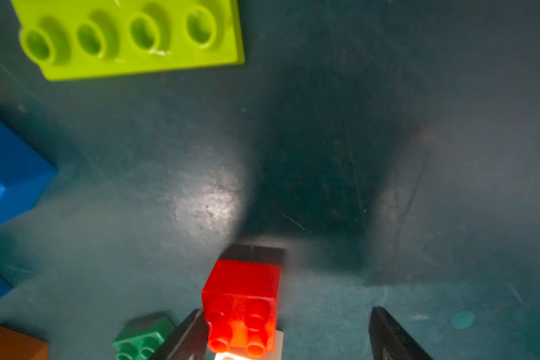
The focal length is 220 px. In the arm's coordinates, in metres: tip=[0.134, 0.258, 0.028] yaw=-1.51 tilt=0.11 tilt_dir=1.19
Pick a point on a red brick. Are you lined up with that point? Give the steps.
Red brick: at (240, 303)
Going straight down, the gripper lands at: (285, 288)
Error right in the image ≈ -0.017 m
Error up in the image ≈ 0.009 m, ignoring height (the point only appears below the landing spot because of the viewpoint)
Image right, in the arm's axes = (cos(yaw), sin(yaw)) = (cos(-1.51), sin(-1.51)) = (0.061, -0.998)
Image up, in the arm's axes = (-sin(yaw), cos(yaw)) = (0.998, 0.061)
Move = error right * image right + error up * image up = -0.017 * (0.061, -0.998) + 0.009 * (0.998, 0.061) = (0.008, 0.018) m
Goal = tip + move = (0.134, 0.258) + (0.008, 0.018) = (0.142, 0.276) m
Length of the move = sqrt(0.008^2 + 0.018^2) = 0.01970 m
Lined up (within 0.02 m)? 0.01970 < 0.02, so yes
